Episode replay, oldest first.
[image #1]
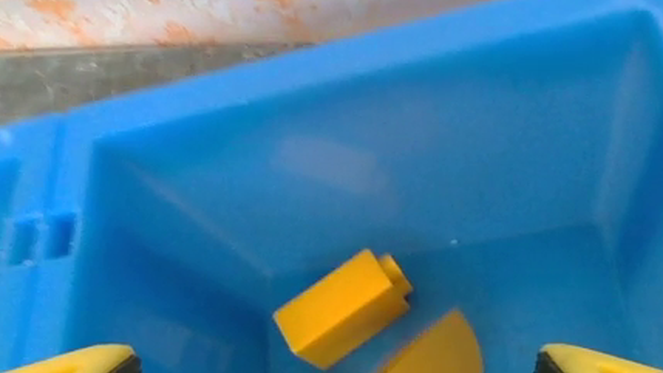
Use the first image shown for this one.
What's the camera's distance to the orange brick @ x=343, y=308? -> About 19.4 cm.
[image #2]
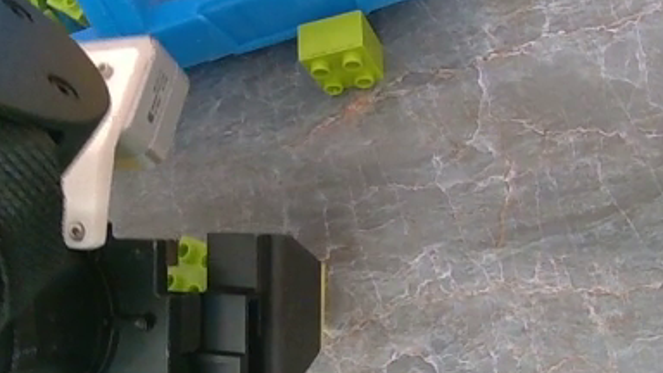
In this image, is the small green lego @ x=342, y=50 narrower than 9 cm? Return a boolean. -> True
